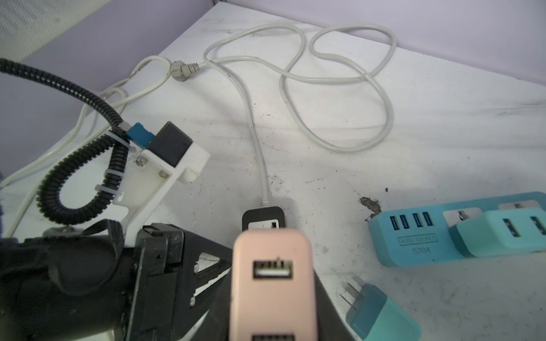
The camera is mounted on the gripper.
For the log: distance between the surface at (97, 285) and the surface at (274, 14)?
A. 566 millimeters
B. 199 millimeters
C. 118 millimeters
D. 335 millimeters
A. 566 millimeters
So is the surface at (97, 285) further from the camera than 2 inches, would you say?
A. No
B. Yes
B. Yes
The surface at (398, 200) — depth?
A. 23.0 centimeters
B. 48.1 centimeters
A. 23.0 centimeters
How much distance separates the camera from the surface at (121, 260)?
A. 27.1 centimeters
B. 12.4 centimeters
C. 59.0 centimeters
B. 12.4 centimeters
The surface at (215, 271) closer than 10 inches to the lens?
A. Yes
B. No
A. Yes
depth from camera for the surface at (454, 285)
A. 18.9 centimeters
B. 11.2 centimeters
A. 18.9 centimeters
